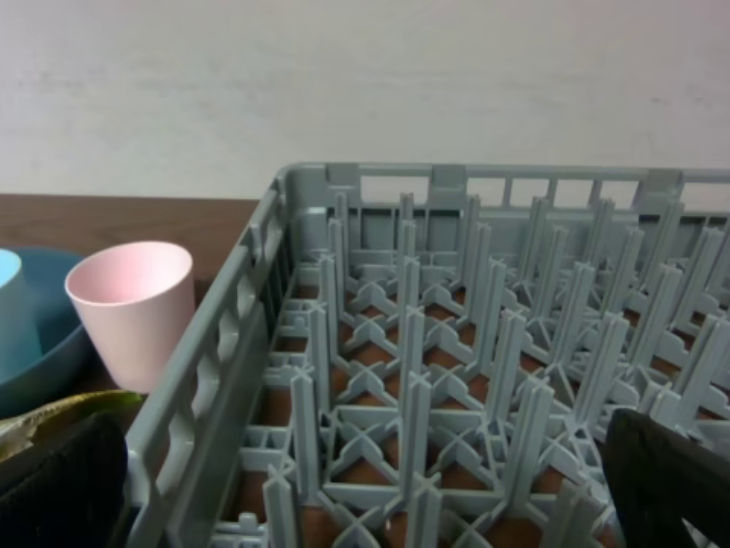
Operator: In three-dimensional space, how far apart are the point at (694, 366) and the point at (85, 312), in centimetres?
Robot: Approximately 34.7 cm
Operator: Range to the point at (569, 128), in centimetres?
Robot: Approximately 55.0 cm
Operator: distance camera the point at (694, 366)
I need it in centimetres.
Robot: Approximately 27.9 cm
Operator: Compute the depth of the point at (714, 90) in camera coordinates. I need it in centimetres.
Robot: Approximately 51.9 cm
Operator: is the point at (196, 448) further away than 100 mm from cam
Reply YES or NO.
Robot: YES
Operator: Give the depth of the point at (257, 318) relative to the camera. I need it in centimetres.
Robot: Approximately 32.4 cm
